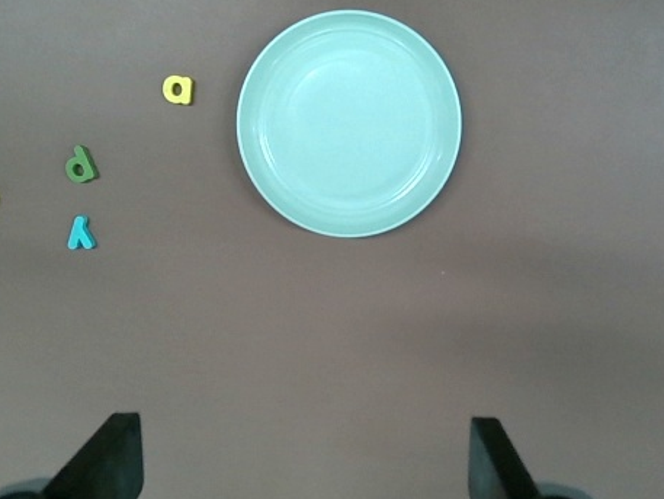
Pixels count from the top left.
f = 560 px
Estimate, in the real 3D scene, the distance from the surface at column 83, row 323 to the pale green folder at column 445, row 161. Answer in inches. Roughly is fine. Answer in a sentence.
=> I can't find the pale green folder in this picture.
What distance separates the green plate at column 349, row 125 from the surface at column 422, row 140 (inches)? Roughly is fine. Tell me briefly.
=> Roughly 3in in a straight line.
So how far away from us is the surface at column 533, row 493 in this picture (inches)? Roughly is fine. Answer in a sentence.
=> It's about 5in away.
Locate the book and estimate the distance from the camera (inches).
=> The camera can't see the book from here.
